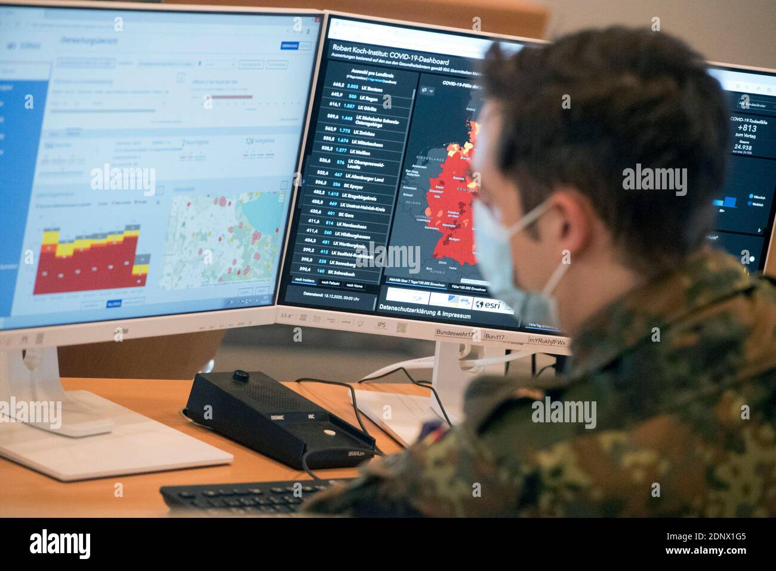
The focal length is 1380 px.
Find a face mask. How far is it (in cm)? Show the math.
Pixel: (504, 269)
Endpoints: (478, 200), (543, 325)
Size in pixels = √((543 - 478)² + (325 - 200)²) = 141 px
Real size ≈ 13.5 cm
Distance from the camera = focal length · real size / size in pixels = 1380 · 13.5 / 141 = 132.1 cm
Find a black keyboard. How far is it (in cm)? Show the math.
Pixel: (245, 496)
Endpoints: (165, 501), (350, 479)
Size in pixels = √((350 - 165)² + (501 - 479)²) = 186 px
Real size ≈ 18.7 cm
Distance from the camera = focal length · real size / size in pixels = 1380 · 18.7 / 186 = 138.7 cm
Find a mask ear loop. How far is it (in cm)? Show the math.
Pixel: (529, 218)
Endpoints: (509, 234), (548, 203)
Size in pixels = √((548 - 509)² + (234 - 203)²) = 50 px
Real size ≈ 4.5 cm
Distance from the camera = focal length · real size / size in pixels = 1380 · 4.5 / 50 = 124.2 cm
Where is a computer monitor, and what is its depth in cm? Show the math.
Pixel: (398, 199)
Endpoints: (376, 18), (439, 410)
Size in pixels = √((439 - 376)² + (410 - 18)²) = 397 px
Real size ≈ 48.0 cm
Distance from the camera = focal length · real size / size in pixels = 1380 · 48.0 / 397 = 166.9 cm
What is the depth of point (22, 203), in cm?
141.7
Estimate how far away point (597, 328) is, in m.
1.183
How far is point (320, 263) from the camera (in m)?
1.674
